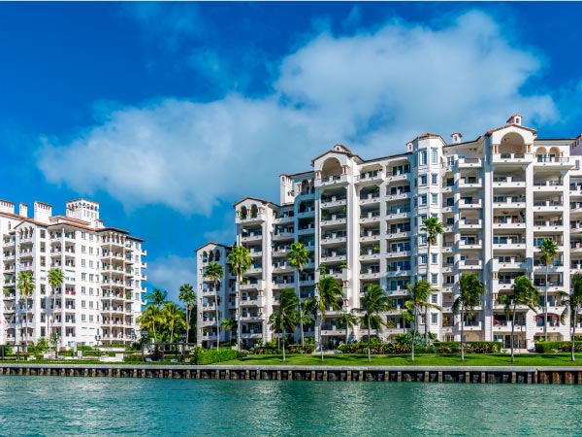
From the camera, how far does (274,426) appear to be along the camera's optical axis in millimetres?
59857

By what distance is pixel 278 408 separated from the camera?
231 ft

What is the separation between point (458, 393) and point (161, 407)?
3351 centimetres

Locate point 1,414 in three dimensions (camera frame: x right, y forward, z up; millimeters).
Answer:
(-29409, 69563, -19868)

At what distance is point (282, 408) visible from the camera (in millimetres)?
70365

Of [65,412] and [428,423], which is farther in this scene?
[65,412]

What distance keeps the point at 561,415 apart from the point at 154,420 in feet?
122

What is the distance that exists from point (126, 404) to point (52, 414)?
9583 mm

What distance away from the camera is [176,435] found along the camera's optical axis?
5719 cm

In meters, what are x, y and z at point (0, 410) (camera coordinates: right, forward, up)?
(-30.67, 72.30, -20.24)

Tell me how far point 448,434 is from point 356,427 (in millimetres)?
7702

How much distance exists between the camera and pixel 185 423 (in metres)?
62.5

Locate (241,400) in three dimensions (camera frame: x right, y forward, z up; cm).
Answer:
(-564, 7762, -2054)

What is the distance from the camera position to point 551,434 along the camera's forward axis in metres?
54.4

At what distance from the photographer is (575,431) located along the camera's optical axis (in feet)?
182

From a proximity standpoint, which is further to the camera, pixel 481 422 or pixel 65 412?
pixel 65 412

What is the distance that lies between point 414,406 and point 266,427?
57.3 feet

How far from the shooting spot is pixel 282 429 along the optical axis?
58.5 metres

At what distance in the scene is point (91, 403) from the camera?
254ft

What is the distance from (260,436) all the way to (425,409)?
63.4 feet
